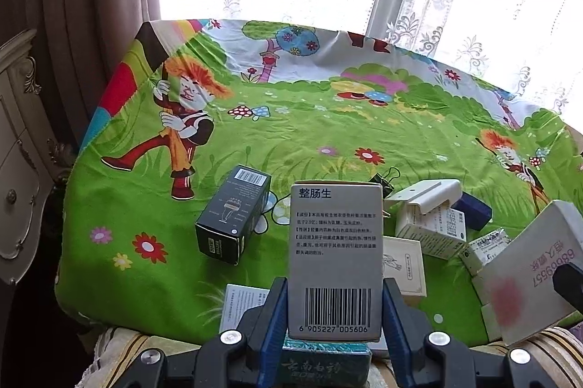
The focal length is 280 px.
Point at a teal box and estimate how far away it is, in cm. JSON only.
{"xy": [306, 363], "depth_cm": 13.9}
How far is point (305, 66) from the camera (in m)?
0.533
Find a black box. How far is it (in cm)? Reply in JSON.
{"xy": [225, 223], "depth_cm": 21.0}
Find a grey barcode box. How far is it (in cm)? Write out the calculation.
Pixel: (336, 219)
Endpoints: (334, 341), (336, 182)
Size in pixels = sqrt((336 - 334)**2 + (341 - 182)**2) = 159 px
Physical size ~ 6.7 cm
Depth = focal length * physical size / size in pixels = 280 * 6.7 / 159 = 11.8 cm
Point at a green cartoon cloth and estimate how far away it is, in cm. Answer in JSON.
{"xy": [293, 103], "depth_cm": 43.2}
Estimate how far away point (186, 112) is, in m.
0.342
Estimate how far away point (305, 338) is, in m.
0.106
